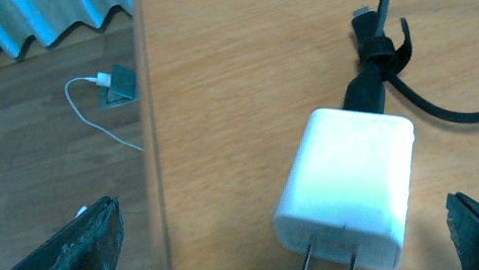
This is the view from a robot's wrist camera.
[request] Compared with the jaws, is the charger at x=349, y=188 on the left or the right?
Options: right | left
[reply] right
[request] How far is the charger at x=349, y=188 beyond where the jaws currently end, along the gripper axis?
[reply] 20 millimeters
